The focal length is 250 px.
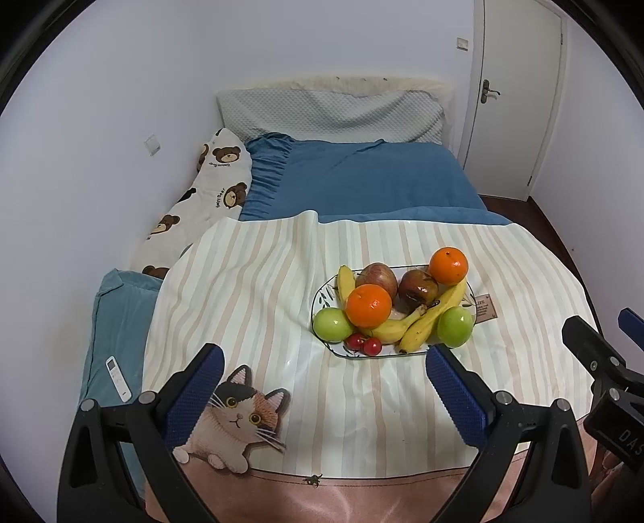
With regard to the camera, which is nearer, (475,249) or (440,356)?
(440,356)

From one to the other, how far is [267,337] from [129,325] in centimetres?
62.4

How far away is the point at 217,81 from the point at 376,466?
76.07 inches

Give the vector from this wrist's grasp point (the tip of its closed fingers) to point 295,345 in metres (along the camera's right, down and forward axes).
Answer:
(-0.042, 0.071, 0.216)

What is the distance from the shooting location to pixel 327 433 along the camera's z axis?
0.894ft

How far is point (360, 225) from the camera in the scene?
485 mm

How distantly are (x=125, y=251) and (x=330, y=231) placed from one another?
32.72 inches

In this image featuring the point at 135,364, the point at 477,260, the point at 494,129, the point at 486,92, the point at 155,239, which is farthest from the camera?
the point at 494,129

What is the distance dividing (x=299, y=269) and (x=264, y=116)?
4.609 ft

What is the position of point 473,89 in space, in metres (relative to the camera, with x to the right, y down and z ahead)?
(1.003, -1.240, 1.087)

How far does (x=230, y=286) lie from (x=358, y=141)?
1.39 metres

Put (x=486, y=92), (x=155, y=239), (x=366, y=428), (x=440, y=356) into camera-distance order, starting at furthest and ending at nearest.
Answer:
(x=486, y=92) > (x=155, y=239) > (x=366, y=428) > (x=440, y=356)

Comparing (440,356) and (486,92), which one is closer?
(440,356)

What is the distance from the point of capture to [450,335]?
0.30 meters

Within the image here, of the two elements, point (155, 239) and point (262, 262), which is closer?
point (262, 262)

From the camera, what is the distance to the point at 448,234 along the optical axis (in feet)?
1.52

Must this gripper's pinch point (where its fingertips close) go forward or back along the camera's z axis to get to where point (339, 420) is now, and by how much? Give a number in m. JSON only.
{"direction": "forward", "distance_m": 0.153}

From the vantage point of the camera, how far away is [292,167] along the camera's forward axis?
49.43 inches

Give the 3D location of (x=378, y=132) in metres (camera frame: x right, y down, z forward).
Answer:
(0.347, -0.910, 1.392)

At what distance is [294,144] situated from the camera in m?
1.40

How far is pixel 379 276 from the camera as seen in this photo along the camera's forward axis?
363 mm

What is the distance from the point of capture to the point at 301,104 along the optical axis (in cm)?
128.8

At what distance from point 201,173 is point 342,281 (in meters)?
1.10

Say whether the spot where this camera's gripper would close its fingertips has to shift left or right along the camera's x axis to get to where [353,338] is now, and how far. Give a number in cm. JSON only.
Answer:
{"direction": "right", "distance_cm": 4.3}

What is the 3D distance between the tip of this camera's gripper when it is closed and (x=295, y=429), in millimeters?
230

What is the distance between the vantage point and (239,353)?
0.34 metres

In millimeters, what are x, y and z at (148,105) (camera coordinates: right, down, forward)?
(-789, -754, 697)
